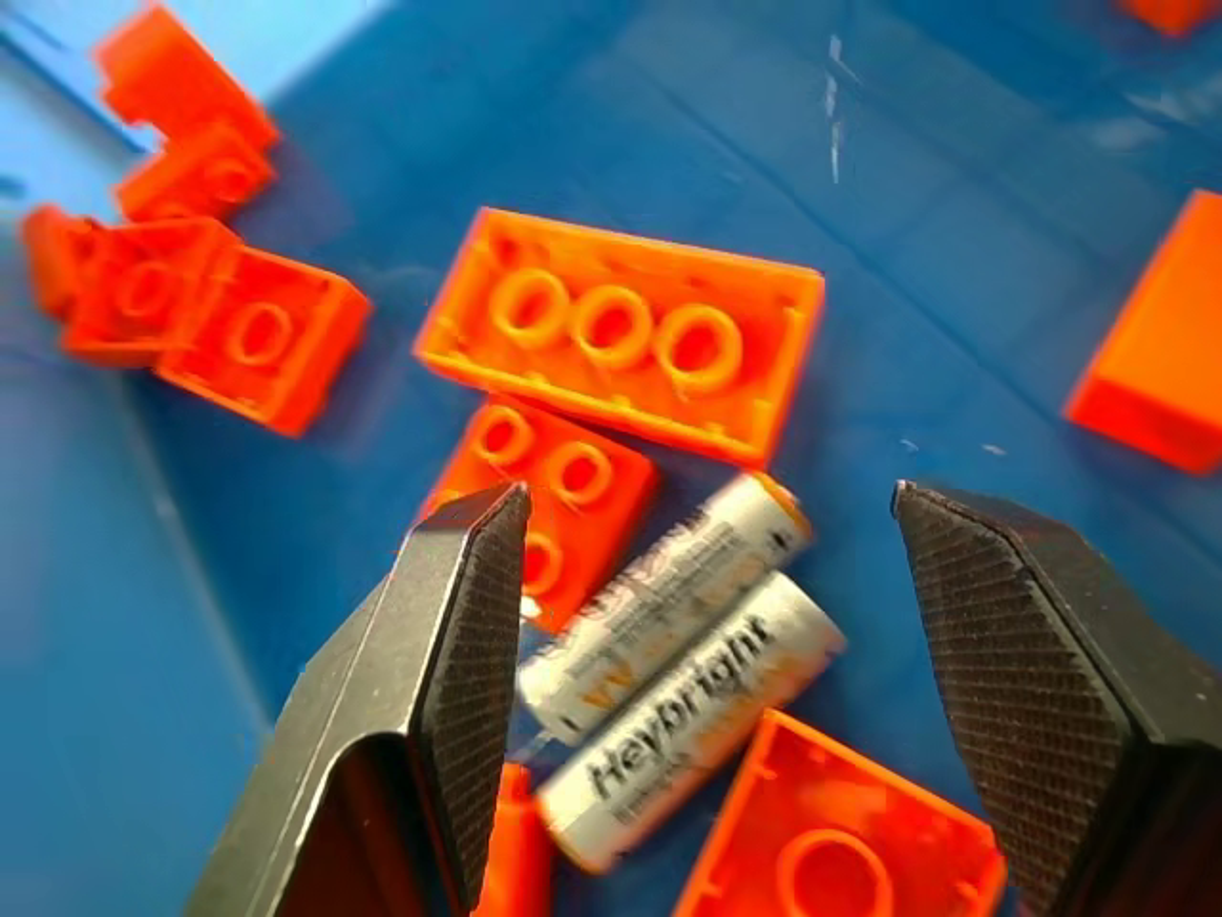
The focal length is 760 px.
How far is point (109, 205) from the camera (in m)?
0.179
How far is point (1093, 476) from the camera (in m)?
0.115
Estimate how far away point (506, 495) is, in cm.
10.3
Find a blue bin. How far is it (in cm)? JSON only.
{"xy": [982, 167], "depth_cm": 13.7}
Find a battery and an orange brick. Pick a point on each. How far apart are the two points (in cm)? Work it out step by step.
Battery: at (631, 778), depth ≈ 11.0 cm
Orange brick: at (669, 342), depth ≈ 12.4 cm
Difference in the image plane ≈ 6.6 cm
Depth difference = 12.4 - 11.0 = 1.4 cm
Distance = sqrt(difference in the image plane^2 + depth difference^2) = sqrt(6.6^2 + 1.4^2) = 6.7 cm
